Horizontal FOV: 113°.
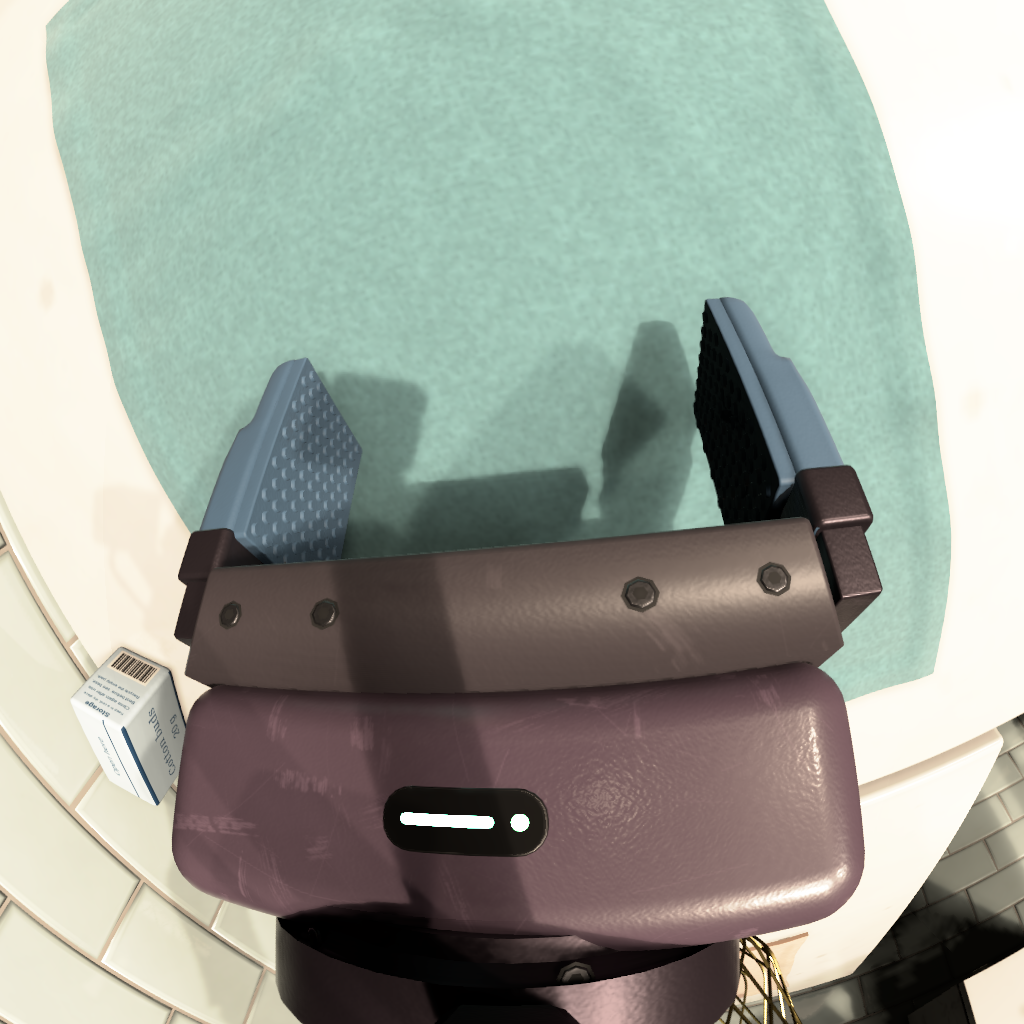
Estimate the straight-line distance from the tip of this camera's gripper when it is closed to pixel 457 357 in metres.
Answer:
0.029

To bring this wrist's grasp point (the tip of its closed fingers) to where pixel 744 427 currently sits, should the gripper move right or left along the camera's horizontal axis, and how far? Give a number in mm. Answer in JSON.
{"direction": "right", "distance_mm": 45}

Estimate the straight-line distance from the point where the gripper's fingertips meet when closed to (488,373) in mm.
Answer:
24

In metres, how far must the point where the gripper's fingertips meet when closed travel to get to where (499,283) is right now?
0.033

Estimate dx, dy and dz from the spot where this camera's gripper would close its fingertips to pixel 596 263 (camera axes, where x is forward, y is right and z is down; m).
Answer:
(0.006, 0.024, -0.036)

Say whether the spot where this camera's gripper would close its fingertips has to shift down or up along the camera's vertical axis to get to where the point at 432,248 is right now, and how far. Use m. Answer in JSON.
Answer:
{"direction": "up", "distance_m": 0.042}

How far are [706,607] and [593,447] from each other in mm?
99

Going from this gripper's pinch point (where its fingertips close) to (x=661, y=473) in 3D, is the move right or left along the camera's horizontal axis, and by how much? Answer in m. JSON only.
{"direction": "right", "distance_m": 0.047}

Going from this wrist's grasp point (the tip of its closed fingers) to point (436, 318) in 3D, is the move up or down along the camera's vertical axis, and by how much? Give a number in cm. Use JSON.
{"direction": "up", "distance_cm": 2.3}

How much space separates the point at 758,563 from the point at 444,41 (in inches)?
6.25

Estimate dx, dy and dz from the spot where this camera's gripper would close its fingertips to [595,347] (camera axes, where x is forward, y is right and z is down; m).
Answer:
(0.016, 0.024, -0.014)

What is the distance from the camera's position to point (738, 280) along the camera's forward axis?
0.129 m

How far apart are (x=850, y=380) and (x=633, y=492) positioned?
0.080 meters

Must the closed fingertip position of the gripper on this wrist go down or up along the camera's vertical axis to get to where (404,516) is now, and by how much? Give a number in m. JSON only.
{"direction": "down", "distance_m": 0.035}

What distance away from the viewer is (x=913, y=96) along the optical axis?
95 mm

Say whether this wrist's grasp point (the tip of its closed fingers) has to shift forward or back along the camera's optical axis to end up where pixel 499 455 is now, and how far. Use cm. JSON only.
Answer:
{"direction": "forward", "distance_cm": 3.2}

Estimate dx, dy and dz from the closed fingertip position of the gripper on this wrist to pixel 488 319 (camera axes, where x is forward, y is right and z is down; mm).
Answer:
(15, -6, -22)

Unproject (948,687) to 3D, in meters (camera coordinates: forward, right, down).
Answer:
(0.187, 0.221, 0.089)

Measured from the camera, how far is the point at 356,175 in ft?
0.415

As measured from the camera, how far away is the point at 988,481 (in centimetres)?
14.5
